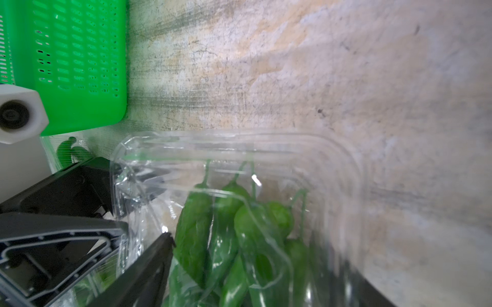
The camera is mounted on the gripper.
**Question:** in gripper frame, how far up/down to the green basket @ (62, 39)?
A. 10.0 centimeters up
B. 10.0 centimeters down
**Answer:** A.

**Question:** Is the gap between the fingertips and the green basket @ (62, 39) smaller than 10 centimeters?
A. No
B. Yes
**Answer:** A.

